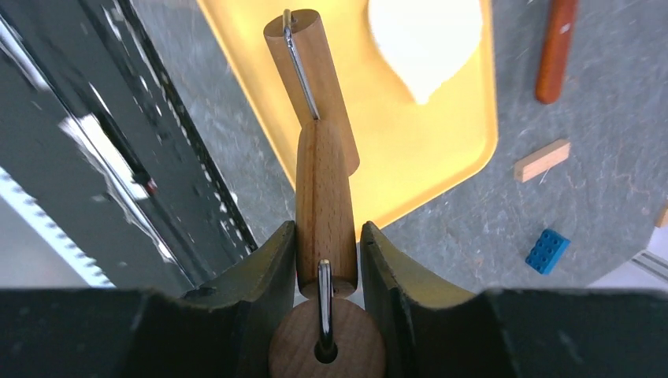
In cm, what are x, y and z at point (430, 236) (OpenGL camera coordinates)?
(12.2, -5.8, -42.3)

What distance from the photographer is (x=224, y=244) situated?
0.316 metres

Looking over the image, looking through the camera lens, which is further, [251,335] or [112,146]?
[112,146]

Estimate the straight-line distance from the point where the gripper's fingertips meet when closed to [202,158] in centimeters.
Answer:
16.7

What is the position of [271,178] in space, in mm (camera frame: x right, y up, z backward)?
(-55, 11, -306)

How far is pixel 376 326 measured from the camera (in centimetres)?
9.8

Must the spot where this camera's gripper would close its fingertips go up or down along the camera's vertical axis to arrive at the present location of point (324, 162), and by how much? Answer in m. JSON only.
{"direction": "up", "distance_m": 0.029}

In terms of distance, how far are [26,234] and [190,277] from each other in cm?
12.4

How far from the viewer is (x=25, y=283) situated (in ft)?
0.867

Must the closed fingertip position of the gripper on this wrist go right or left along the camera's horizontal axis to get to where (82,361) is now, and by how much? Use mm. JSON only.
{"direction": "left", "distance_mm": 21}

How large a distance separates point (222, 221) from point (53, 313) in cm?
28.2

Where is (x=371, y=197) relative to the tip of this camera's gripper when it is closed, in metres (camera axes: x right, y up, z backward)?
(0.042, 0.009, -0.204)

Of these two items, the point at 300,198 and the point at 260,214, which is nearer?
the point at 300,198

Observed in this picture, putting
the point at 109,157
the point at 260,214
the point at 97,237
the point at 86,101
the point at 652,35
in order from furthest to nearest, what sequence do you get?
the point at 652,35, the point at 260,214, the point at 97,237, the point at 109,157, the point at 86,101

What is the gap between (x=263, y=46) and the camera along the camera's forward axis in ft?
0.823

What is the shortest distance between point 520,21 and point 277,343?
0.368 m

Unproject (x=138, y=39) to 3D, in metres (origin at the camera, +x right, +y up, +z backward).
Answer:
(-0.128, 0.099, -0.222)

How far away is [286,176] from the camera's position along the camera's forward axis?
0.310 m

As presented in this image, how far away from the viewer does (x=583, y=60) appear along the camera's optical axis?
38.3cm

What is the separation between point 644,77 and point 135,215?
60.8cm

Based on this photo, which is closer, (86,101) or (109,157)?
(86,101)

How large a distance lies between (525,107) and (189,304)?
428mm

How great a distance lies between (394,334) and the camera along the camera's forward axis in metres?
0.080

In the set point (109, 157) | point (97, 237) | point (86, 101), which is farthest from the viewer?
point (97, 237)

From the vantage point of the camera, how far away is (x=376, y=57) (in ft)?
0.945

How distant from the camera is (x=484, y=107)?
35.3 cm

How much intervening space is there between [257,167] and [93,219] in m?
0.131
